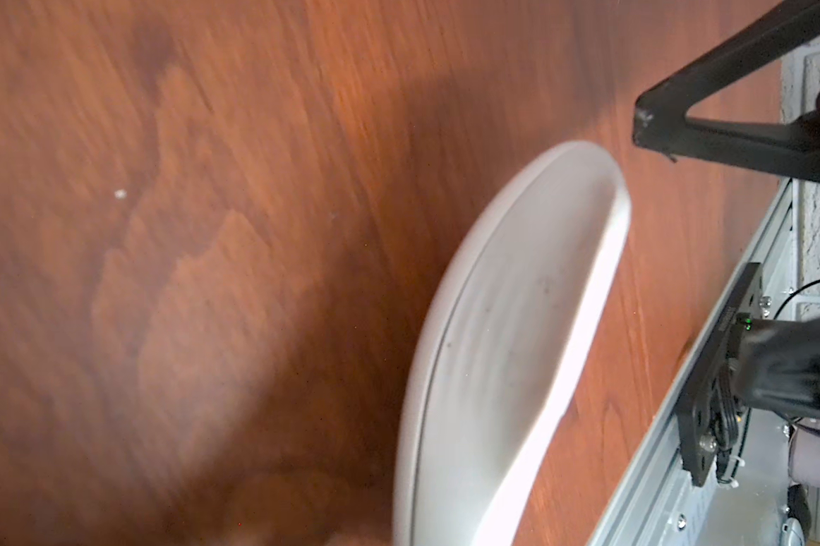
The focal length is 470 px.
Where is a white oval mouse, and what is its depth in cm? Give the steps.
Location: (509, 401)
Edge pixels: (412, 361), (560, 417)
Apparent span = √((560 − 412)² + (417 − 361)²) = 158 px
Actual span ≈ 3.0 cm
Distance from the camera = focal length × actual span / apparent span = 470 × 3.0 / 158 = 8.9 cm
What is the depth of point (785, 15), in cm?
13.5
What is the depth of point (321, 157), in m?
0.099
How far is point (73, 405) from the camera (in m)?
0.072
